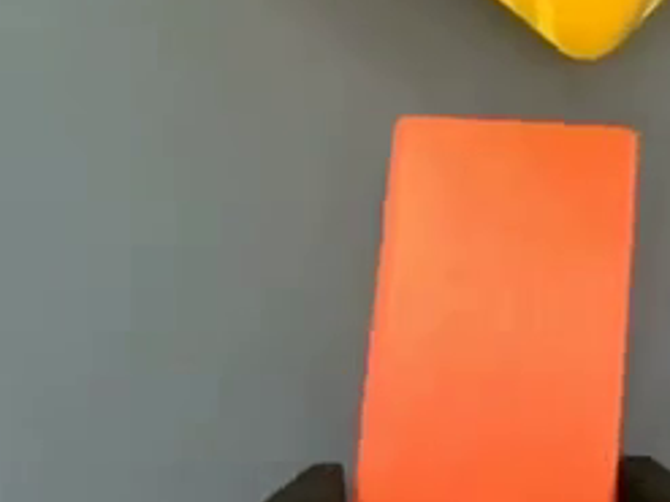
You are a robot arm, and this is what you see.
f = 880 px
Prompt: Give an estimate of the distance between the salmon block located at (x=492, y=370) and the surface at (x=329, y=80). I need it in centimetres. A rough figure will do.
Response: 4 cm

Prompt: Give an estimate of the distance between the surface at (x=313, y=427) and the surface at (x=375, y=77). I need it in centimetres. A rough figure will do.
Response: 4 cm

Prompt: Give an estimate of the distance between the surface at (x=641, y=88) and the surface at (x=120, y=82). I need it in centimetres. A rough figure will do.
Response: 7 cm

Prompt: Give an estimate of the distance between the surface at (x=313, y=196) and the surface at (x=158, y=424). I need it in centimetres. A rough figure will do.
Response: 3 cm

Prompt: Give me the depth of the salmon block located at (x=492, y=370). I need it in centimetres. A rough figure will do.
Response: 10 cm

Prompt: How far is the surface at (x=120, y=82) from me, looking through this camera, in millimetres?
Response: 117 mm

